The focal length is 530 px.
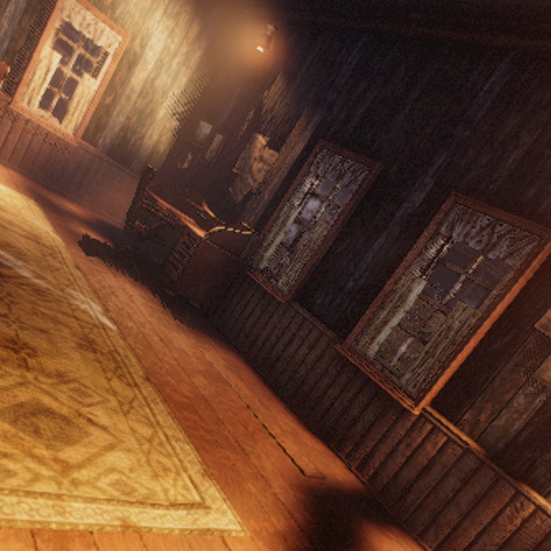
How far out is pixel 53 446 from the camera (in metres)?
2.20

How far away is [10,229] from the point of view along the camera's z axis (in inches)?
189

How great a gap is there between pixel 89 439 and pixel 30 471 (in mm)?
474

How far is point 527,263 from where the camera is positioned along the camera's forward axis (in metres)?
4.25

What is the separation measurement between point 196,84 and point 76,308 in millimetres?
5974

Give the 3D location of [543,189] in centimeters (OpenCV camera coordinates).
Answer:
(207, -61, 452)

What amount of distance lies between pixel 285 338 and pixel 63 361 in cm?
297

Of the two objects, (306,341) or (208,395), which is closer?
(208,395)

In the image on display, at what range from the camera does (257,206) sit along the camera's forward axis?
6940mm

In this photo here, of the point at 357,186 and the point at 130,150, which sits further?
the point at 130,150

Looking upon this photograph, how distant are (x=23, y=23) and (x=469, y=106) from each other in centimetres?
578

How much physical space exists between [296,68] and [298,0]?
3.12 feet

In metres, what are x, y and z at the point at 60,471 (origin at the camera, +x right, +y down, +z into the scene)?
(-0.92, 0.84, 2.07)

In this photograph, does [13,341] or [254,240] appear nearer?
[13,341]

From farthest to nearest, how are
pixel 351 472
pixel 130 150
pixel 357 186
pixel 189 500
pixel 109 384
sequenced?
pixel 130 150 → pixel 357 186 → pixel 351 472 → pixel 109 384 → pixel 189 500

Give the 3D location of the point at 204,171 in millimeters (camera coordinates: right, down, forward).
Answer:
(-1086, -1463, 8133)

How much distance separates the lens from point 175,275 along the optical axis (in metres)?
6.30

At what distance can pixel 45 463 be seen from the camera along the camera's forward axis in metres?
2.06

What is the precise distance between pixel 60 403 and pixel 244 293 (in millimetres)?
3912

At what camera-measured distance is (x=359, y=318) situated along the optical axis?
517cm

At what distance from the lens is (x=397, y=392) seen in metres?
4.48

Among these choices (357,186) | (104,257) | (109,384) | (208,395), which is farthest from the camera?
(104,257)

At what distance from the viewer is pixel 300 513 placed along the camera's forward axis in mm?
3143
